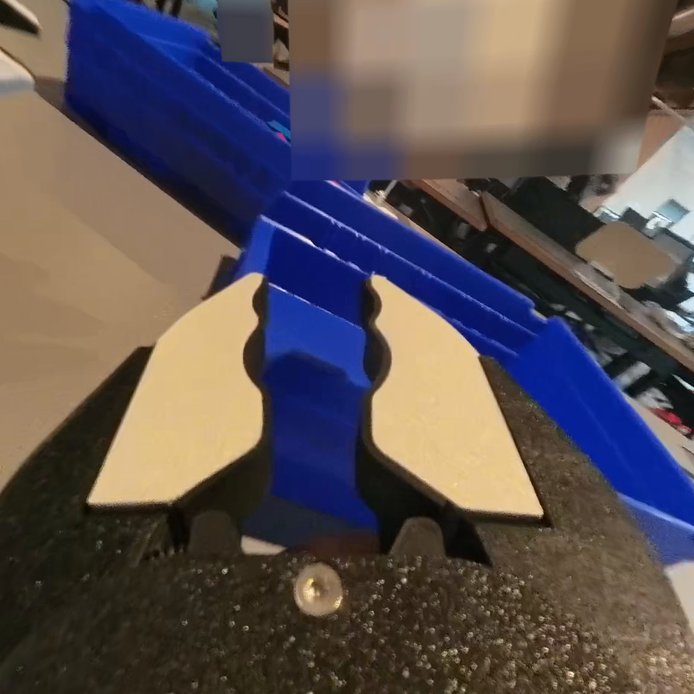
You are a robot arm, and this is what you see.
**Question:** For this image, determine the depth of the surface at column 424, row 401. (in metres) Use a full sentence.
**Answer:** The surface at column 424, row 401 is at a depth of 0.082 metres.

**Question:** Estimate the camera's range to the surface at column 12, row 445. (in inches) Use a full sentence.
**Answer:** The range from the camera to the surface at column 12, row 445 is 6.3 inches.

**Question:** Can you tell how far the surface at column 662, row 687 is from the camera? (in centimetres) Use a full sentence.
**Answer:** From the lens, the surface at column 662, row 687 is about 5.2 centimetres away.

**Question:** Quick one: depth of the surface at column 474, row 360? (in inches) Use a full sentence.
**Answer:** The surface at column 474, row 360 appears at a camera distance of 3.7 inches.

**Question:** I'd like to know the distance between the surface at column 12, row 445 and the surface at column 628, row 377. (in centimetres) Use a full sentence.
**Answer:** A string stretched from the surface at column 12, row 445 to the surface at column 628, row 377 would measure 449.0 centimetres.

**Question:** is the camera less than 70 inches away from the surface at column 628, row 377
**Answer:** No.

